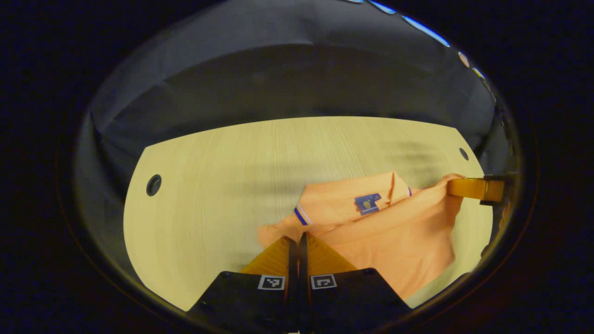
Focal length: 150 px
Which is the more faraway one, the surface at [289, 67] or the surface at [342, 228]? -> The surface at [289, 67], it's more distant.
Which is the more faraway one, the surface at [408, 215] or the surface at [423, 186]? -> The surface at [423, 186], it's more distant.
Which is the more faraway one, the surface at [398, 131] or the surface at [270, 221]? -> The surface at [398, 131], it's more distant.
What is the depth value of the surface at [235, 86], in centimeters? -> I'd say 25.3 centimeters.
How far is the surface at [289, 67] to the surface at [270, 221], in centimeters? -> Roughly 31.3 centimeters.
